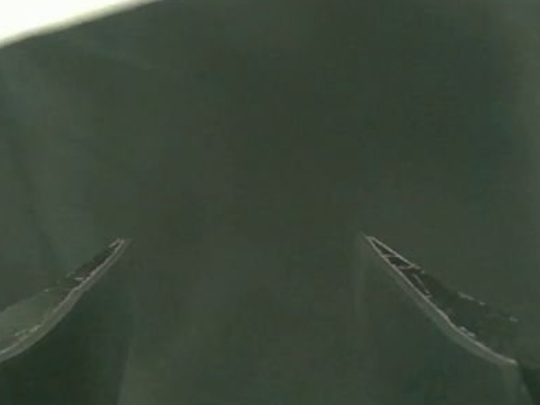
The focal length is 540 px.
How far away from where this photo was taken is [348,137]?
0.20 m

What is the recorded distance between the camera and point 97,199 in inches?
9.03

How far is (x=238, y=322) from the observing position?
233mm

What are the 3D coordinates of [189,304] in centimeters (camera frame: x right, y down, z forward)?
(-3.5, 4.5, 23.5)

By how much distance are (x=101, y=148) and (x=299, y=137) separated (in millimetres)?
83

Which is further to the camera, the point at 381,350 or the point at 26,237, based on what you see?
the point at 26,237

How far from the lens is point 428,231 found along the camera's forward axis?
0.674 feet

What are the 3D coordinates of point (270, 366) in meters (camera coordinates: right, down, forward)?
(0.000, 0.071, 0.236)

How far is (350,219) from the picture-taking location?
210mm

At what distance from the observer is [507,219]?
199 millimetres

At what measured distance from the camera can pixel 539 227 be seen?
197 mm

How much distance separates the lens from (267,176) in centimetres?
21.2

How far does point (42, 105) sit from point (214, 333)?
12.3 cm

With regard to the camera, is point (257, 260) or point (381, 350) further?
point (257, 260)

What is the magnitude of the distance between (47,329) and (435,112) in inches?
6.00

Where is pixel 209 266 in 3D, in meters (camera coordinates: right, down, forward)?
(-0.026, 0.027, 0.228)

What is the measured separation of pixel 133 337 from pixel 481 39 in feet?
0.62

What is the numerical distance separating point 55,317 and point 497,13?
16.6cm

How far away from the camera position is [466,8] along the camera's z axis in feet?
0.59

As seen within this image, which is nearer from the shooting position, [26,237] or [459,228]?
[459,228]

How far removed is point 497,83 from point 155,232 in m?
0.14

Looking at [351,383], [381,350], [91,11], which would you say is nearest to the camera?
[381,350]

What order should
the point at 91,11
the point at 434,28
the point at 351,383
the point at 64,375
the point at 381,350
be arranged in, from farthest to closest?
the point at 351,383 → the point at 91,11 → the point at 434,28 → the point at 381,350 → the point at 64,375
